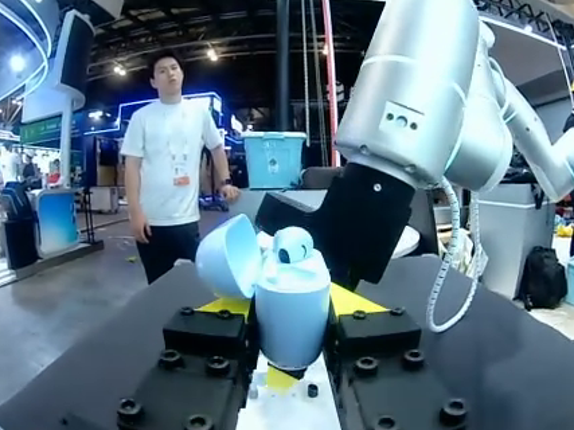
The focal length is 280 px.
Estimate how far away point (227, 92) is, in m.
5.663
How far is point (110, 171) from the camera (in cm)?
527.6
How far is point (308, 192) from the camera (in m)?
1.407
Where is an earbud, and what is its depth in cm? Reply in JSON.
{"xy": [292, 242], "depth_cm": 9.6}
